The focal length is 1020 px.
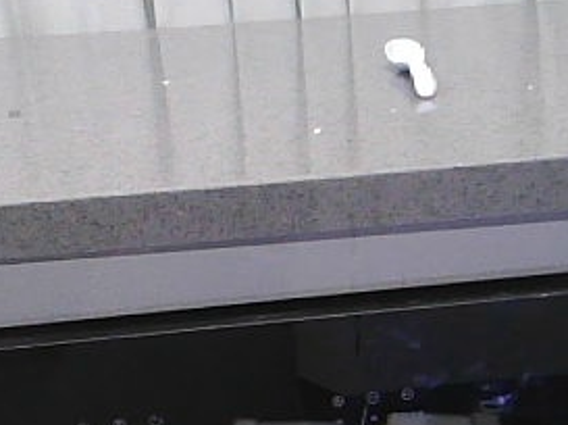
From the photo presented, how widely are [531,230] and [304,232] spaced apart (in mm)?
156

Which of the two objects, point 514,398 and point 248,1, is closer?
point 514,398

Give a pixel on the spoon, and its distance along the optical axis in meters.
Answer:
(412, 65), 0.881 meters

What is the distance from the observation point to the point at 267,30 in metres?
1.211

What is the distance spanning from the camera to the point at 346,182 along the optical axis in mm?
673

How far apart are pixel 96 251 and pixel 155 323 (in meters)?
0.065

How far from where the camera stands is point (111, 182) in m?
0.702

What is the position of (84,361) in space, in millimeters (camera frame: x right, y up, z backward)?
(-134, -101, -705)

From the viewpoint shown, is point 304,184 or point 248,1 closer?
point 304,184

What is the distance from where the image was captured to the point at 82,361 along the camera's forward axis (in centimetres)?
70.5

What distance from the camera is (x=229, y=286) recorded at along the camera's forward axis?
70.4 cm

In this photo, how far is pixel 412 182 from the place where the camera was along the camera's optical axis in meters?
0.674

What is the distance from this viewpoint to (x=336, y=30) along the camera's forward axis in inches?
46.36

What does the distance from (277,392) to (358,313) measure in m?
0.081

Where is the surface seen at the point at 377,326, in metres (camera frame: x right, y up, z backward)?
(0.064, -0.079, -0.705)

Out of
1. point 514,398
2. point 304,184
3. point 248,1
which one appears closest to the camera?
point 304,184

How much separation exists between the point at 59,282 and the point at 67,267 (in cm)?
1.2

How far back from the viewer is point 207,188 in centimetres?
67.3
